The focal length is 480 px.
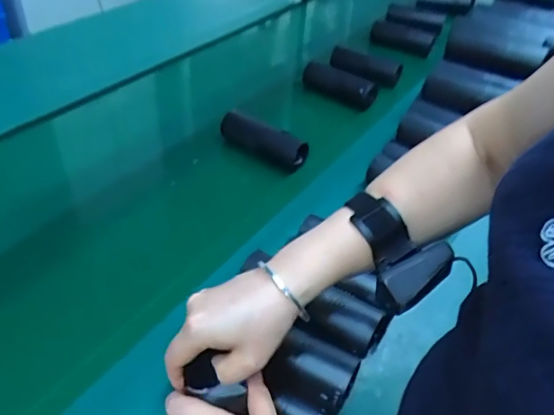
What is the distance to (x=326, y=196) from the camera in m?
0.805

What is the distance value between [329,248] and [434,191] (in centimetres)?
9.9

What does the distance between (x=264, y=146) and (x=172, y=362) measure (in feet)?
1.830

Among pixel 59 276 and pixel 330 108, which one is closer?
pixel 59 276

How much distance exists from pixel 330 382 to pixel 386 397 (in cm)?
11.8

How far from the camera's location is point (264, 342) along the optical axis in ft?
1.194

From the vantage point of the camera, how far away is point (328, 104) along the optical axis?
104.6 cm

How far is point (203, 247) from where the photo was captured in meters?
0.802

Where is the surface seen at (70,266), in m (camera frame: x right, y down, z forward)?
(-0.318, 0.090, 0.744)

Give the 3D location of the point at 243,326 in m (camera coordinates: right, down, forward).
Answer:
(-0.025, 0.089, 0.358)

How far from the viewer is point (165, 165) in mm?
835

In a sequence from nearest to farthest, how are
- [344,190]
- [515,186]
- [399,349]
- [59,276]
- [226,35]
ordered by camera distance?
[515,186] < [399,349] < [59,276] < [344,190] < [226,35]

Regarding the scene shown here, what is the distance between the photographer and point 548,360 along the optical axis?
18.8 centimetres

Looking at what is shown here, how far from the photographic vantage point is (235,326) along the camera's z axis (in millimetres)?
358

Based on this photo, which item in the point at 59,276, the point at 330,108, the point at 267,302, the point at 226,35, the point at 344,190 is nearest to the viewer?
the point at 267,302

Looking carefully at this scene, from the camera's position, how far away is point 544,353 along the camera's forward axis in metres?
0.192

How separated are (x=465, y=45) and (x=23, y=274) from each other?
87.2 centimetres

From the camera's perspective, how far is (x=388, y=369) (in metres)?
0.572

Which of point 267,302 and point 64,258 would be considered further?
point 64,258

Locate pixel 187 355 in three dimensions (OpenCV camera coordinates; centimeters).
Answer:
(-6.9, 11.3, 36.9)

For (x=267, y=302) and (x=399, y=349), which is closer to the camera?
(x=267, y=302)

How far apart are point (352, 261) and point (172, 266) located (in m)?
0.481

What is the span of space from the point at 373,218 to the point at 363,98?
2.383 feet
